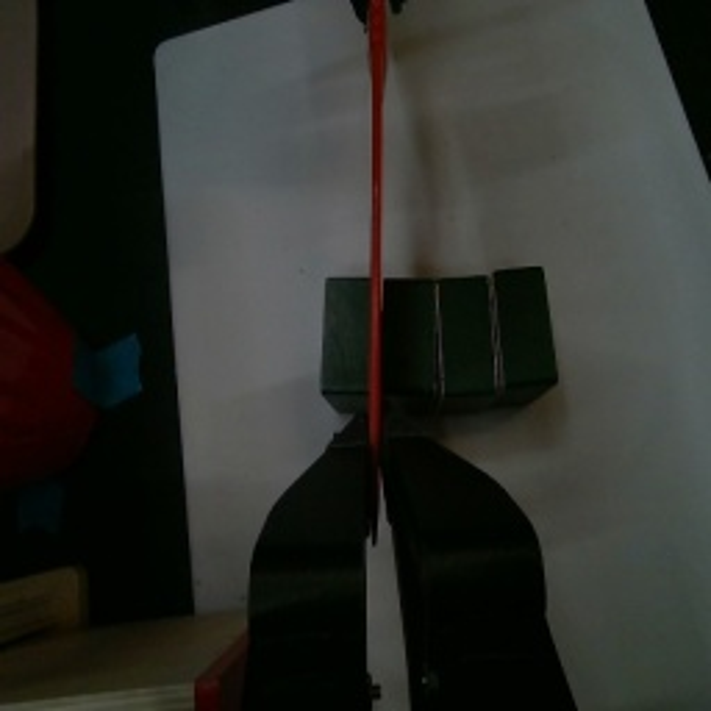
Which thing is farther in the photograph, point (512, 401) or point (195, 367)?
point (195, 367)

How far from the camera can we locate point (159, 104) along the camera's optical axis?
0.235 m

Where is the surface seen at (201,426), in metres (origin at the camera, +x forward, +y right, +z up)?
(0.190, -0.070, -0.023)

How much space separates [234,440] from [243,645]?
7.8 cm

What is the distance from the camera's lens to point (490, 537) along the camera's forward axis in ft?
0.240

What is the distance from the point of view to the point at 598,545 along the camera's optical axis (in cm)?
16.3

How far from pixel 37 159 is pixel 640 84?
1.043 ft

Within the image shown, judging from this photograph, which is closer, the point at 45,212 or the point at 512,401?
the point at 512,401

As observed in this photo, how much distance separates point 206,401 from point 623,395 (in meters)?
0.178

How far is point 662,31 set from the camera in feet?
0.698

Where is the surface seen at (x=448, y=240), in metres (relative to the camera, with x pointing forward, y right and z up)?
(0.199, 0.042, 0.041)

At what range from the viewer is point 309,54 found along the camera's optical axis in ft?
0.758

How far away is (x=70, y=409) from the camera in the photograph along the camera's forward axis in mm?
178

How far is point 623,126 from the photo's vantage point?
203mm

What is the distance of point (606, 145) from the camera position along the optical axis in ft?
0.661

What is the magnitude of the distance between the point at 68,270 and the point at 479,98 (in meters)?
0.218

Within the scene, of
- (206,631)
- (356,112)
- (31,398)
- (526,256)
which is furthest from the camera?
(356,112)

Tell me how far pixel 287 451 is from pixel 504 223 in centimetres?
12.5

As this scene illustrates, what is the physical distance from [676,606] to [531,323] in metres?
0.096

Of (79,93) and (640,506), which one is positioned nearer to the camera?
(640,506)

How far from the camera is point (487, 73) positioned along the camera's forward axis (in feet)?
0.715

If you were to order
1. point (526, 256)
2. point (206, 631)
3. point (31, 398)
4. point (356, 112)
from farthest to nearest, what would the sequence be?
point (356, 112) > point (526, 256) > point (31, 398) > point (206, 631)

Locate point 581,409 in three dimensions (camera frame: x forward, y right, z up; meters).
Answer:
(0.175, 0.092, -0.016)
